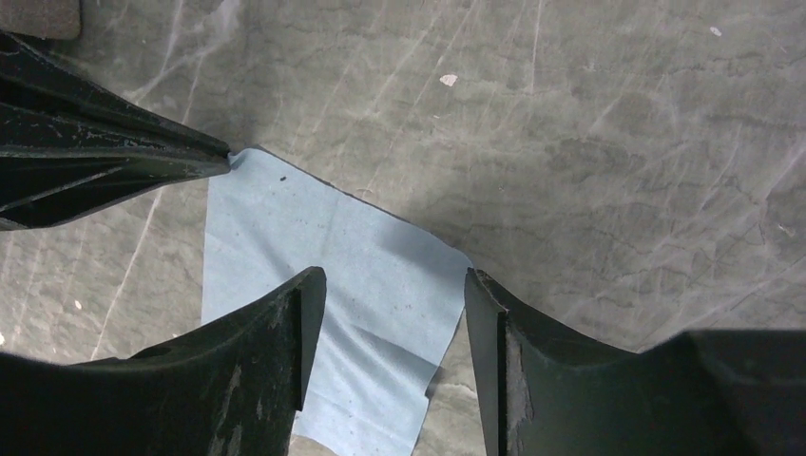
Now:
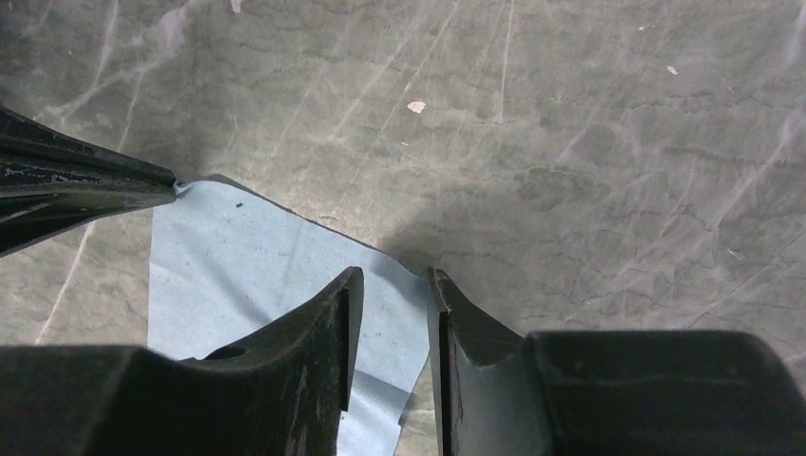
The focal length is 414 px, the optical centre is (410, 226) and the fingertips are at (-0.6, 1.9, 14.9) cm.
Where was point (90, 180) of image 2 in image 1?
[156, 147]
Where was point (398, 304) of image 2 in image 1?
[427, 276]
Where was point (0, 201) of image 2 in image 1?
[84, 166]
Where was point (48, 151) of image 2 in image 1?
[122, 119]
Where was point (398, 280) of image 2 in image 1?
[428, 252]
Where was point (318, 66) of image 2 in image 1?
[357, 44]
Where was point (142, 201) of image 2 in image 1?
[200, 170]
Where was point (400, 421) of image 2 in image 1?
[427, 394]
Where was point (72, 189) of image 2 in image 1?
[141, 154]
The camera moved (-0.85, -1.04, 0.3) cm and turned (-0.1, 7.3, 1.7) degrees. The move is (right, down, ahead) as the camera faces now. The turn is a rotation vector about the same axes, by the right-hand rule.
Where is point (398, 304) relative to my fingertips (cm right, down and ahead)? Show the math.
Same point in image 1: (427, 276)
Lens distortion: small
With the camera's turn undone = (427, 276) rotated by (0.1, -7.3, -1.7) degrees = (376, 276)
Disparity in y = 276 - 304 = -28 px
Pixels from centre = 276 - 226 = 50 px
Depth = (focal length * move down - pixels from centre * move ahead) / disparity = (414 * (-1.04) - 50 * 0.3) / (-28) = (-430.56 - 15) / (-28) = -445.56 / (-28) = 15.9 cm
Right of the camera = (x - centre x) * depth / focal length = (398 - 410) * 15.9 / 414 = -0.5 cm
Down from the camera = (y - centre y) * depth / focal length = (304 - 226) * 15.9 / 414 = 3.0 cm
From the fingertips = (right, down, depth) - fingertips = (-0.5, 3.0, 15.9) - (-0.6, 1.9, 14.9) = (0.1, 1.1, 1.0) cm
If I closed now, would that point be between the fingertips? maybe
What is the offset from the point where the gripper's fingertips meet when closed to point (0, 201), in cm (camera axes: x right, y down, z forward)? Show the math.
Same point in image 1: (84, 166)
Lens distortion: small
With the camera's turn undone = (84, 166) rotated by (0.1, -7.3, -1.7) degrees = (-14, 170)
Disparity in y = 170 - 201 = -31 px
Pixels from centre = 170 - 226 = -56 px
Depth = (focal length * move down - pixels from centre * move ahead) / disparity = (414 * (-1.04) - (-56) * 0.3) / (-31) = (-430.56 - (-16.8)) / (-31) = -413.76 / (-31) = 13.3 cm
Right of the camera = (x - centre x) * depth / focal length = (0 - 410) * 13.3 / 414 = -13.2 cm
Down from the camera = (y - centre y) * depth / focal length = (201 - 226) * 13.3 / 414 = -0.8 cm
From the fingertips = (right, down, depth) - fingertips = (-13.2, -0.8, 13.3) - (-0.6, 1.9, 14.9) = (-12.6, -2.7, -1.6) cm
If I closed now, would that point be between the fingertips? no
